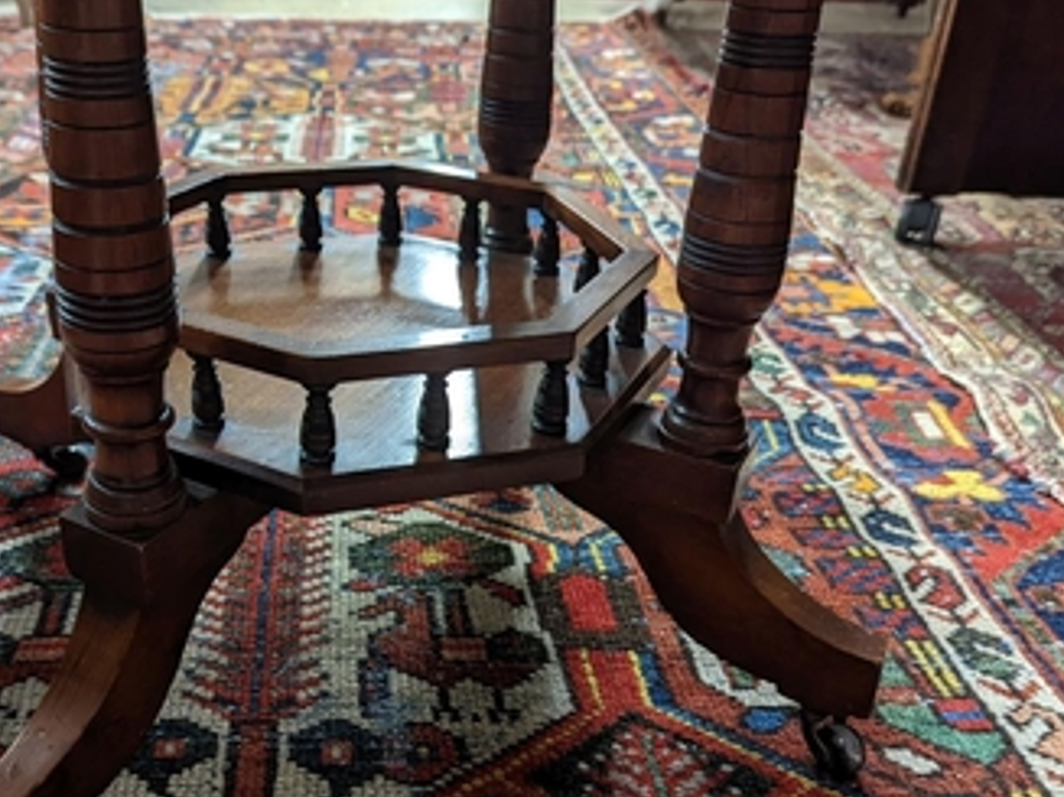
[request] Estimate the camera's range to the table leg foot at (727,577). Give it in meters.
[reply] Roughly 0.970m.
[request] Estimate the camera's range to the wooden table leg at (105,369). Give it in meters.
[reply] Roughly 0.855m.
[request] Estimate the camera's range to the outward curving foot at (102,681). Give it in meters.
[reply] Roughly 0.895m.
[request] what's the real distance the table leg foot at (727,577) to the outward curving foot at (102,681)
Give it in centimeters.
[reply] About 33.6cm, straight-line.
